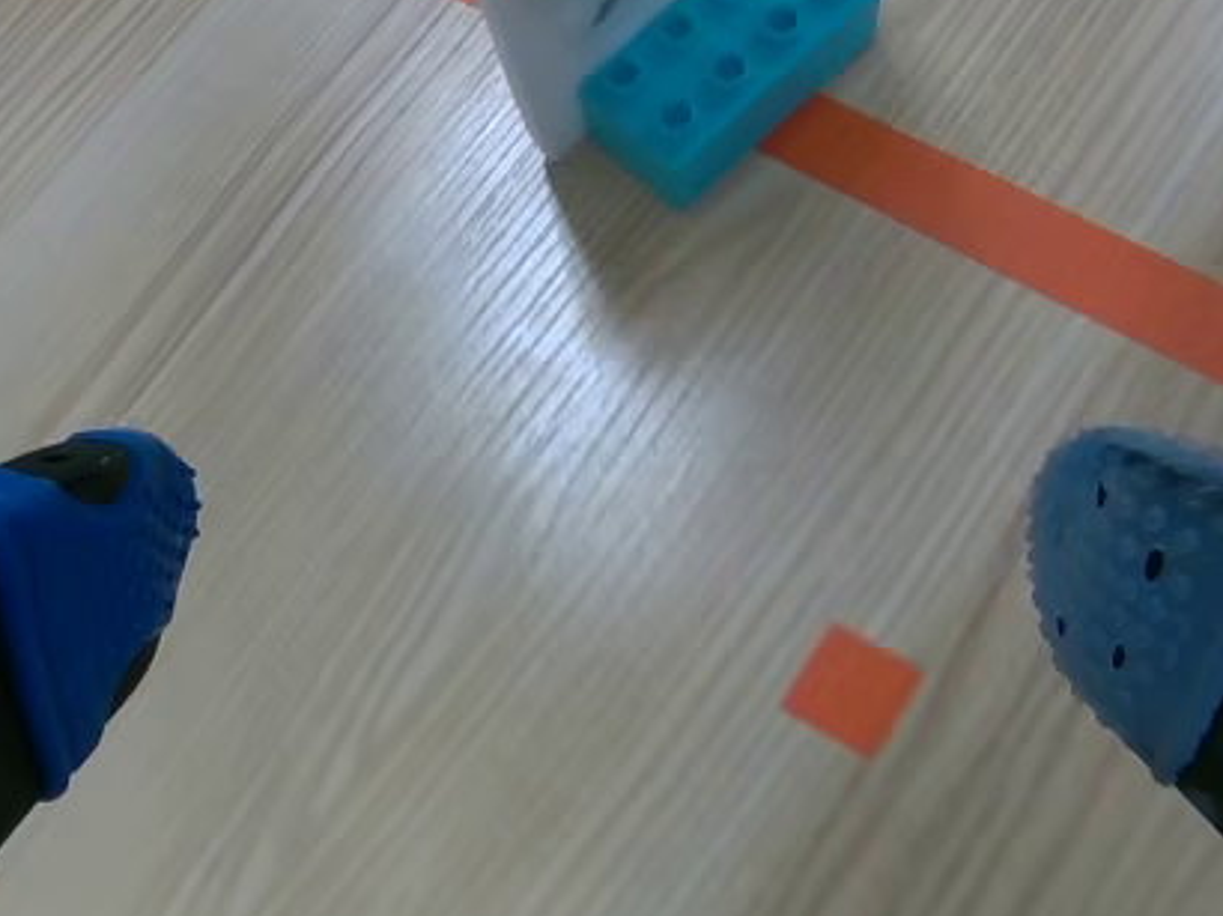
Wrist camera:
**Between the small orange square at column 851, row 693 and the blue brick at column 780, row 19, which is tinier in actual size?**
The small orange square.

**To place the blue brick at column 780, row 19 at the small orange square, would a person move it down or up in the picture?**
Down.

